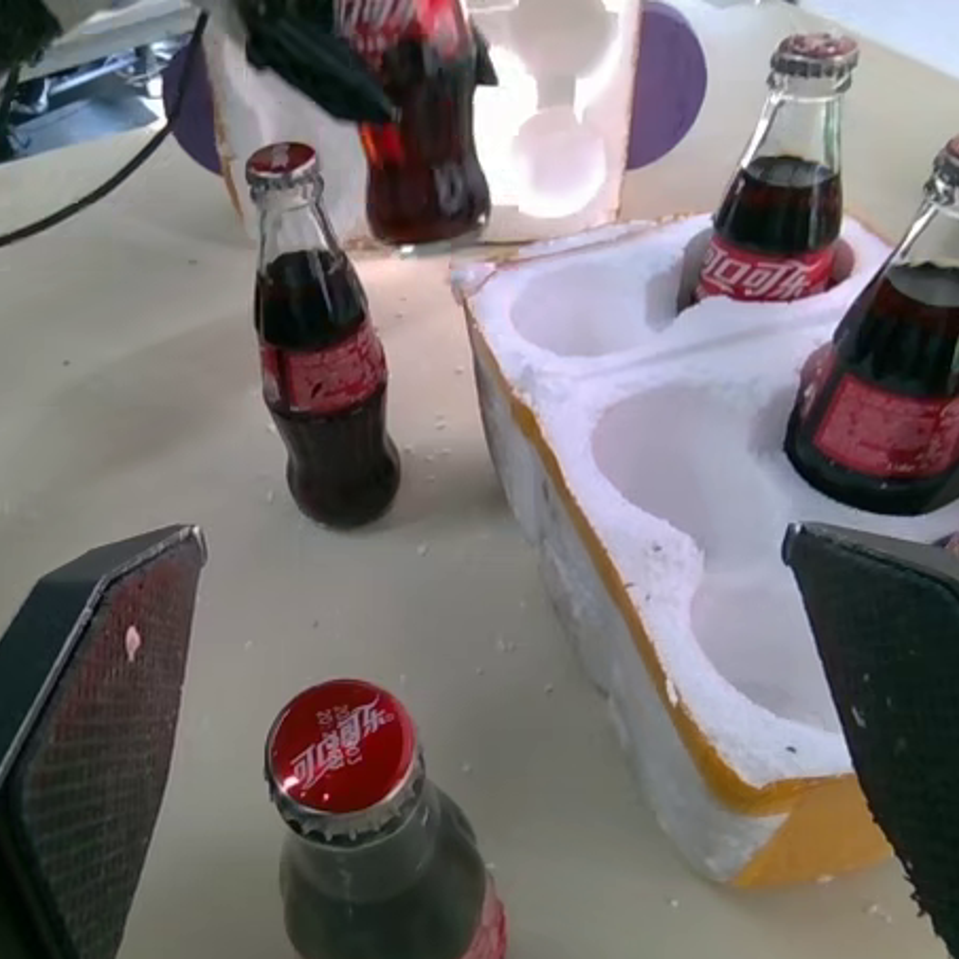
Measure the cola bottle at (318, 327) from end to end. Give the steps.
True size ~ 17.0 cm
Endpoints: (294, 142), (344, 526)
Size in the image = sqrt((344 - 294)**2 + (526 - 142)**2) = 387 px
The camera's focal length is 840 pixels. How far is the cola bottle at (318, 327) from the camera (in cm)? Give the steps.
Depth = focal length * true size / size in the image = 840 * 17.0 / 387 = 36.9 cm
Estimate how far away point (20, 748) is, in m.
0.058
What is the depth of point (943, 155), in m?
0.234
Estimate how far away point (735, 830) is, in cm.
22.9
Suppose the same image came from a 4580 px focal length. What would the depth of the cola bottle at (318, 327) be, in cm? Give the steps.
Depth = focal length * true size / size in the image = 4580 * 17.0 / 387 = 201.2 cm
